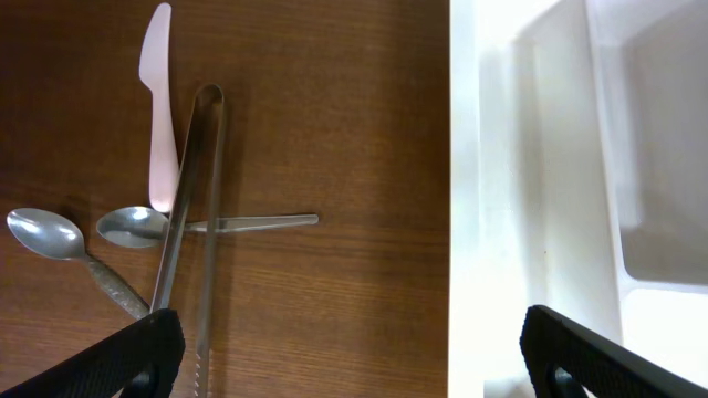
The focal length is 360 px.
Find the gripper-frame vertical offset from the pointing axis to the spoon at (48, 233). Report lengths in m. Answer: down 0.046
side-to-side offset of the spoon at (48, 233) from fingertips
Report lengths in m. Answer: left 0.194
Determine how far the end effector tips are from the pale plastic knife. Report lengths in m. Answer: 0.281
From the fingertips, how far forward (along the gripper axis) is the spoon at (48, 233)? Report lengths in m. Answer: 0.121
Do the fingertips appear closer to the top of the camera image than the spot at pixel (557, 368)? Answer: yes
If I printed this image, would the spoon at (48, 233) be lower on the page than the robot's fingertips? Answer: no
